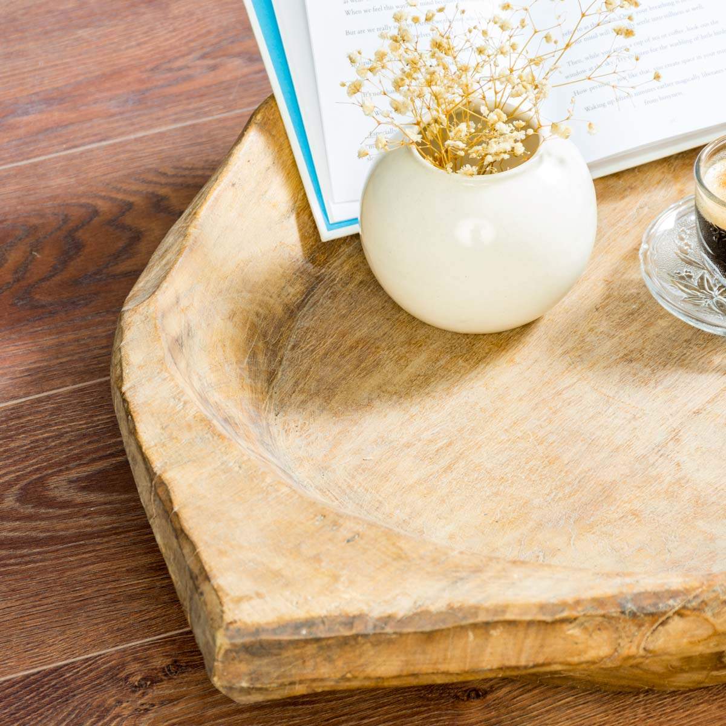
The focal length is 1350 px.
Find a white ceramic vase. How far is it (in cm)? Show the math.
Location: (480, 237)
Opposite edges: (364, 246), (595, 226)
Apparent size = √((595 − 364)² + (246 − 226)²) = 232 px
Actual size ≈ 13.3 cm
Distance = focal length × actual size / apparent size = 1350 × 13.3 / 232 = 77.4 cm
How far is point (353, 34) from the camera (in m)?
0.857
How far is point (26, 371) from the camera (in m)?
0.863
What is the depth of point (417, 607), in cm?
62.5
